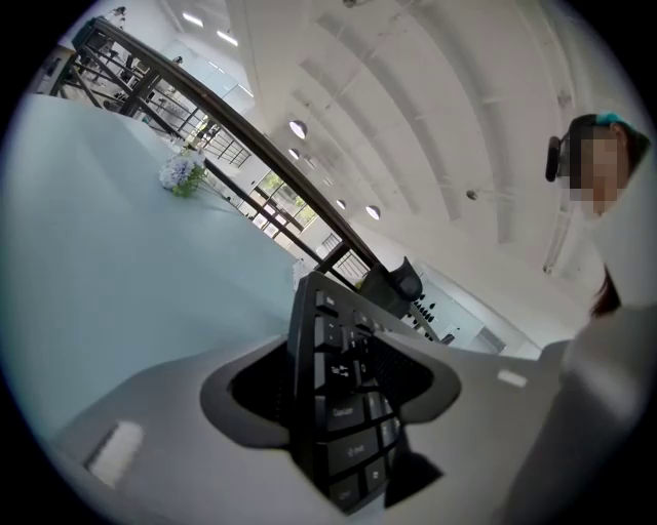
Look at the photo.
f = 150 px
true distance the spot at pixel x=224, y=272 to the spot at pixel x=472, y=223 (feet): 14.0
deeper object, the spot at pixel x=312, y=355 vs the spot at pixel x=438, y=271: spot at pixel x=438, y=271
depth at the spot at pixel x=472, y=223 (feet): 8.9
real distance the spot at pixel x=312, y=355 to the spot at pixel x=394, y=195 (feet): 16.6
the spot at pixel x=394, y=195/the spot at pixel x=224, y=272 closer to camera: spot at pixel x=224, y=272
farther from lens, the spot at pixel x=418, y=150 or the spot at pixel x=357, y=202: spot at pixel x=357, y=202
